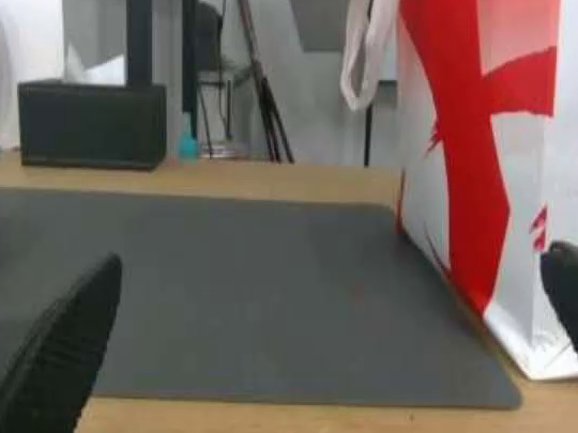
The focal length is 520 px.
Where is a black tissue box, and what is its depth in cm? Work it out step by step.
Position in the image: (92, 126)
Edge pixels: (19, 122), (166, 128)
Size in the image = sqrt((166 - 19)^2 + (128 - 122)^2) = 147 px
True size ≈ 21.8 cm
Depth = focal length * true size / size in the image = 520 * 21.8 / 147 = 77.1 cm
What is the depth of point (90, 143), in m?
0.799
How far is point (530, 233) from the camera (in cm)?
32.3
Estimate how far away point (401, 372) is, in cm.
32.9
